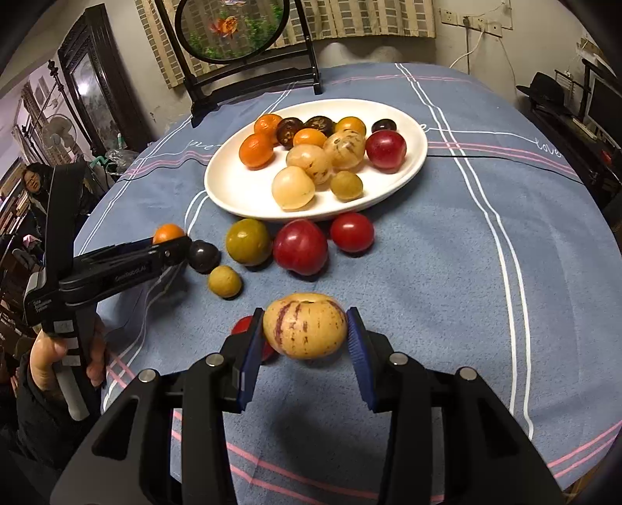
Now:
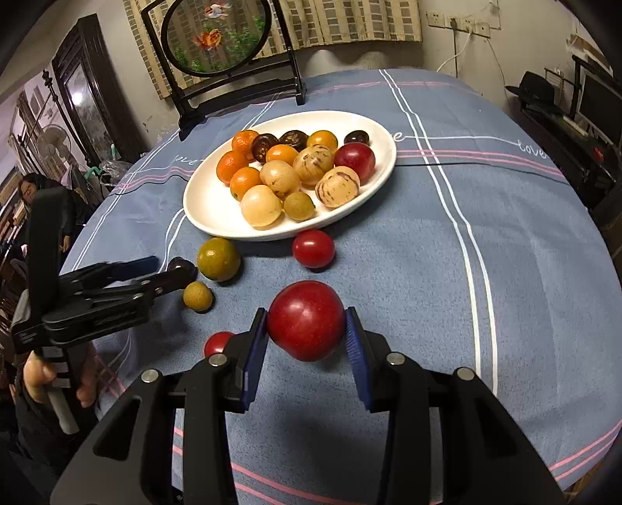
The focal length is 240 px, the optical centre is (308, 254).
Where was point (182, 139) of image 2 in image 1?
[194, 125]
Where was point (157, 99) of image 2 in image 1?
[165, 89]
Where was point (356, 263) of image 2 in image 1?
[395, 248]
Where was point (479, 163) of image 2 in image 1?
[502, 158]
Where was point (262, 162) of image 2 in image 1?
[289, 146]
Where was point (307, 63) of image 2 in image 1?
[320, 55]
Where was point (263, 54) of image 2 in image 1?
[275, 44]
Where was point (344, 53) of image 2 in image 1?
[357, 46]
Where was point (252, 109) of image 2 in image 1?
[267, 98]
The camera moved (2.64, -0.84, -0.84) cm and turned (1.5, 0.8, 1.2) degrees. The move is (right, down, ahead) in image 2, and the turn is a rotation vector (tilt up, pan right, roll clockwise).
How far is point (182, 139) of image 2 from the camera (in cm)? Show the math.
In image 1: (194, 125)
Lens distortion: too large to triangulate
Depth ≈ 52.8 cm
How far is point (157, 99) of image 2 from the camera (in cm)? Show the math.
In image 1: (165, 89)
Lens distortion: too large to triangulate
Depth ≈ 108.1 cm
